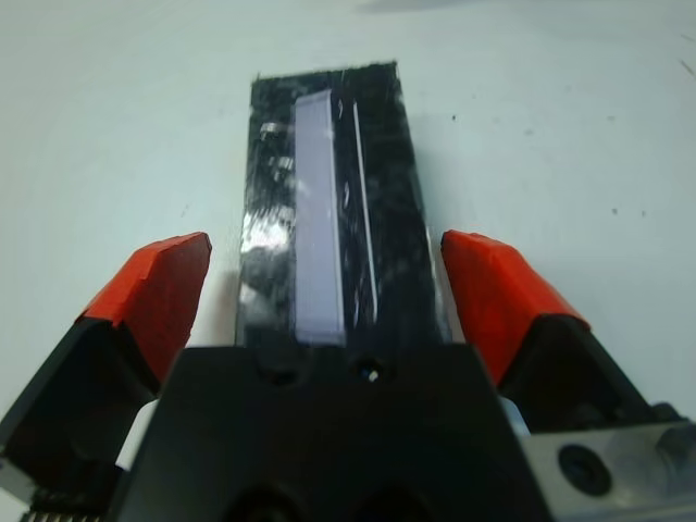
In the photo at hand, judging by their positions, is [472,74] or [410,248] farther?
[472,74]

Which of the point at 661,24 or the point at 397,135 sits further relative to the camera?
the point at 661,24

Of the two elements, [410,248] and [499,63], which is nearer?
[410,248]

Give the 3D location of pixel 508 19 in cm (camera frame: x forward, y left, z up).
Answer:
(17.7, -9.9, 14.1)

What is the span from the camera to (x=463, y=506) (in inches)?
1.55

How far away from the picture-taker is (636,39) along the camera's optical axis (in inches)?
6.22

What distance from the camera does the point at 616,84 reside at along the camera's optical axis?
0.145m

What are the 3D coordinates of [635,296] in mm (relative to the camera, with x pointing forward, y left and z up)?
(100, -95, -7)

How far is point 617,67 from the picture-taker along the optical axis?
150mm

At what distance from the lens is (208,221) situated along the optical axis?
5.53 inches

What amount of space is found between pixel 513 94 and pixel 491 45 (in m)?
0.039

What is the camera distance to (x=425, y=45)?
0.571 feet

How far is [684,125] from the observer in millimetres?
129

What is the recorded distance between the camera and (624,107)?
13.8 centimetres

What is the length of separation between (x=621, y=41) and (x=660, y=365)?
16.8cm

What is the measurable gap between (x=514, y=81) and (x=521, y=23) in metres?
0.050

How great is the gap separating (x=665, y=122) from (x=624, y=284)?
0.284 ft
